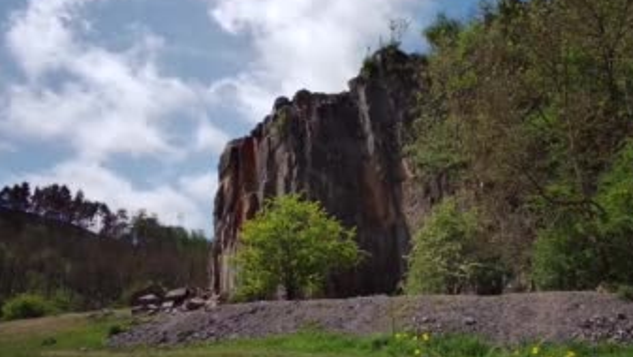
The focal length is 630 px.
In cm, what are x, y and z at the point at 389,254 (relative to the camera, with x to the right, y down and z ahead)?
(394, 400, 3350)

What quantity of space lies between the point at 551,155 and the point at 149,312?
1607 centimetres

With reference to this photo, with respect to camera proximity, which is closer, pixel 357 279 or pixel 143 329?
pixel 143 329

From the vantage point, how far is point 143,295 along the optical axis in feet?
112

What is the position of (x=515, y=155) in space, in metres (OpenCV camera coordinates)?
(6.34, -0.75, 19.63)

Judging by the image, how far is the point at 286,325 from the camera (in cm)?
1629

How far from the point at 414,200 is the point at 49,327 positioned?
17421 mm

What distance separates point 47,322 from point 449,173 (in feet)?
58.0

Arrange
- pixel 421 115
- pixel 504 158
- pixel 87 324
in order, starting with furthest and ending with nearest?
pixel 421 115 → pixel 87 324 → pixel 504 158

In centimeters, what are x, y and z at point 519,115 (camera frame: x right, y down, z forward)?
(694, -215, 2102)

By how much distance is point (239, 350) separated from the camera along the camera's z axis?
13.8 meters

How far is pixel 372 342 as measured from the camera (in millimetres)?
12928

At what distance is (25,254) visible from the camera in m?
65.7

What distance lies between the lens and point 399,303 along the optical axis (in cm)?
1575

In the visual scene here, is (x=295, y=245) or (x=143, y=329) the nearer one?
(x=143, y=329)

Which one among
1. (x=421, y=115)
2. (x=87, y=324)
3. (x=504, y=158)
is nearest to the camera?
(x=504, y=158)

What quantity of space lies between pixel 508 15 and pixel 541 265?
13679 millimetres

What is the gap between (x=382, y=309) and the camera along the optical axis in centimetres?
1591

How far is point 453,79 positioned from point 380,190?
1003cm

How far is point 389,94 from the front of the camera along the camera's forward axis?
36.2 m

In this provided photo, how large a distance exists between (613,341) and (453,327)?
10.6 ft

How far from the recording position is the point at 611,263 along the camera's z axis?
16734 millimetres

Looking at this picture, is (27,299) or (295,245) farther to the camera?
(27,299)
